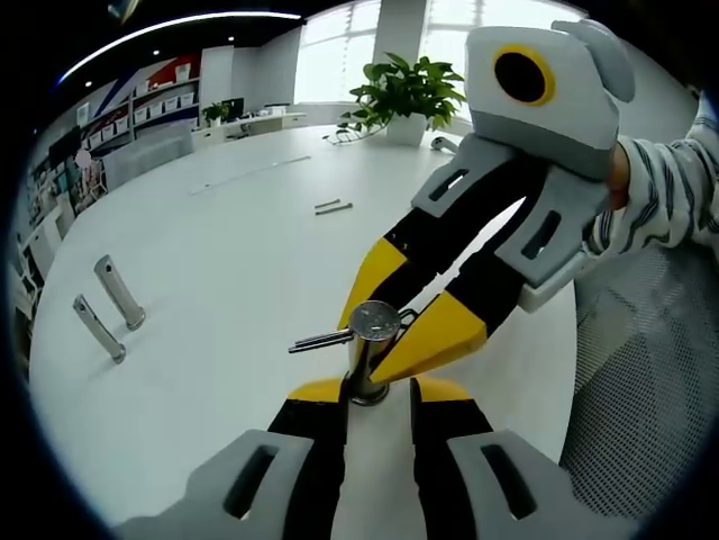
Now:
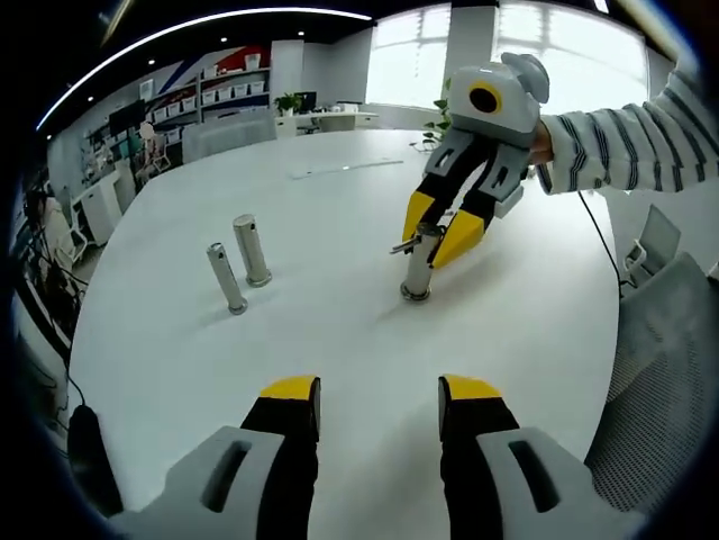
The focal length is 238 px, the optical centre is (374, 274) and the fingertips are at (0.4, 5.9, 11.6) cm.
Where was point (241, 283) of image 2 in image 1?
[117, 329]
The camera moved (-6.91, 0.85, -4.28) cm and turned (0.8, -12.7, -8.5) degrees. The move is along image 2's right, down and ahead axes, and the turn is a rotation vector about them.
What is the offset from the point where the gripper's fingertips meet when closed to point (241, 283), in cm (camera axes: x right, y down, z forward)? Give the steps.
Same point in image 1: (117, 329)
Lens distortion: too large to triangulate
Depth ≈ 20.5 cm
Right of the camera ≈ -13.0 cm
Down from the camera ≈ 0.8 cm
Offset = (right, down, depth) - fingertips = (-13.0, 0.8, 20.5) - (0.4, 5.9, 11.6) = (-13.4, -5.1, 8.9) cm
Would closing now pinch that exact spot? no
